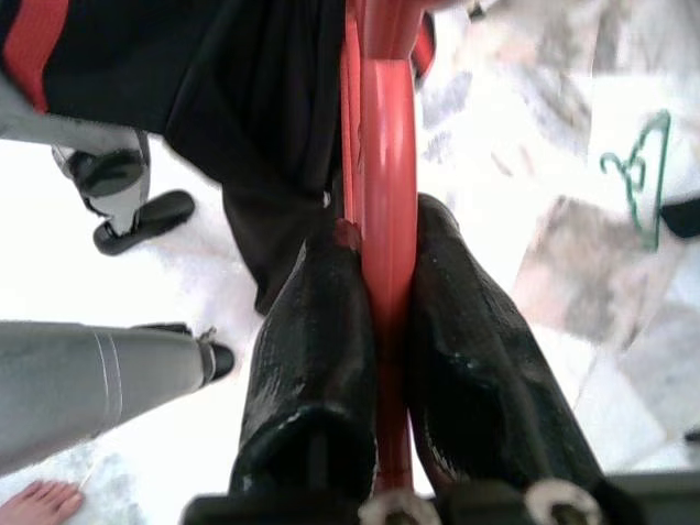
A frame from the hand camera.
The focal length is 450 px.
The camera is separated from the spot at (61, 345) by 27.3 centimetres.
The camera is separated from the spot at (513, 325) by 6.1 centimetres.
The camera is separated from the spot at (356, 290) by 6.4 centimetres.
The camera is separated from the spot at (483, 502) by 5.9 centimetres.
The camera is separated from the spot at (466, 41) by 107.3 centimetres.
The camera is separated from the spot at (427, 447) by 6.3 centimetres.
